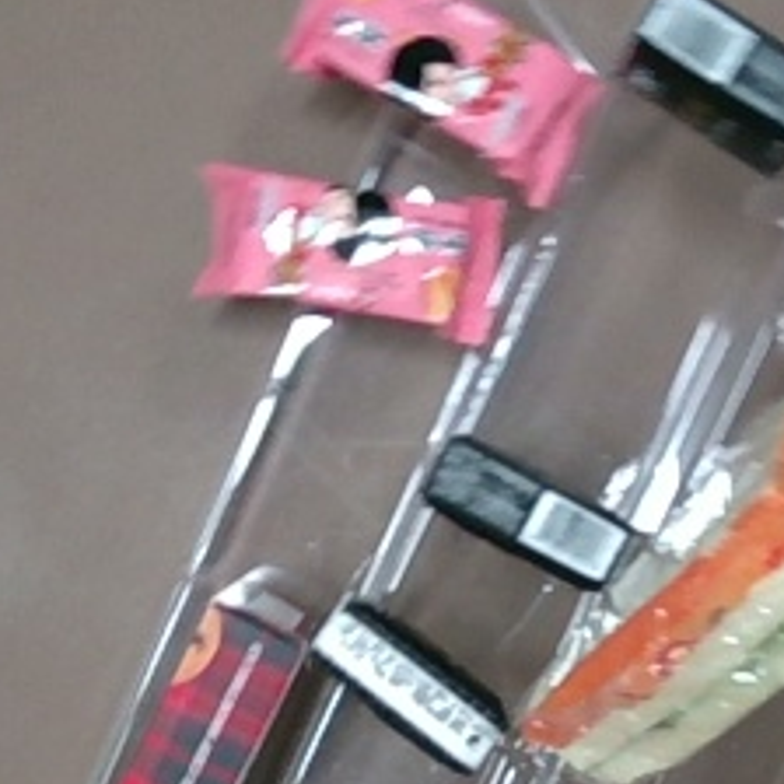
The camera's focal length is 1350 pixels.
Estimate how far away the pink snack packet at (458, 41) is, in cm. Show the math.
Actual size: about 4.6 cm
Edges: (421, 109), (479, 5)
Apparent size = sqrt((479 - 421)^2 + (109 - 5)^2) = 119 px
Distance = focal length * actual size / apparent size = 1350 * 4.6 / 119 = 52.2 cm
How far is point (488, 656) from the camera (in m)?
0.608
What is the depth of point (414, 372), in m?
0.605
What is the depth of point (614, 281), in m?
0.600
